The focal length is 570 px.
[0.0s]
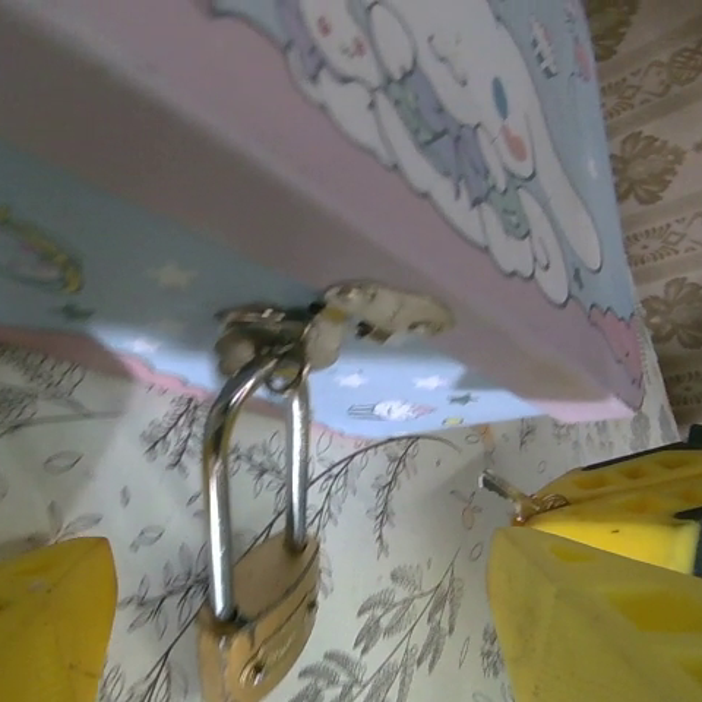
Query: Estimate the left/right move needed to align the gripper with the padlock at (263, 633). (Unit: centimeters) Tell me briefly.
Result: Should be 0.7 cm to the left.
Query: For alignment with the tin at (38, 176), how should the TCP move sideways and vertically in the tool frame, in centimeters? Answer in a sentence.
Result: Adjust 2.5 cm to the left and 6.3 cm up.
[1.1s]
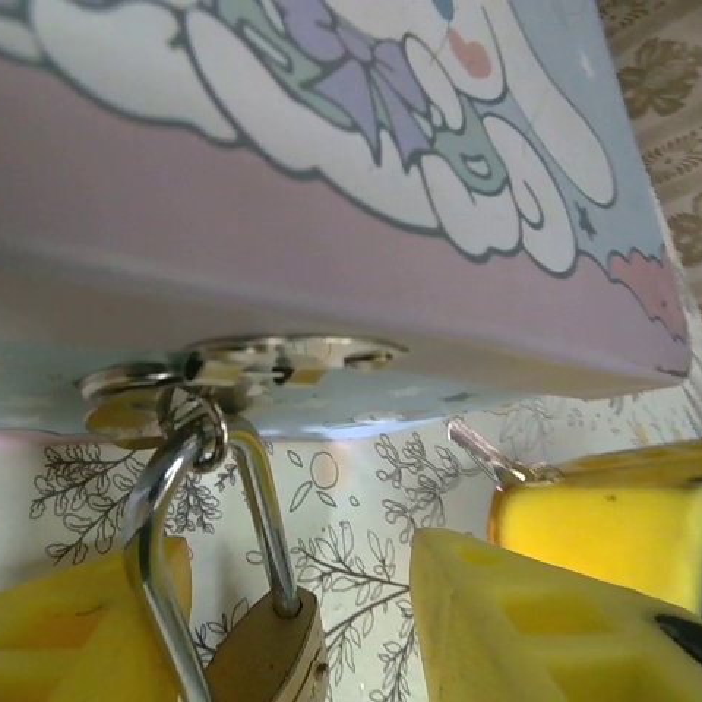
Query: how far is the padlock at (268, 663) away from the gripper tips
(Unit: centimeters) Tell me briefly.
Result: About 1.7 cm straight-line.
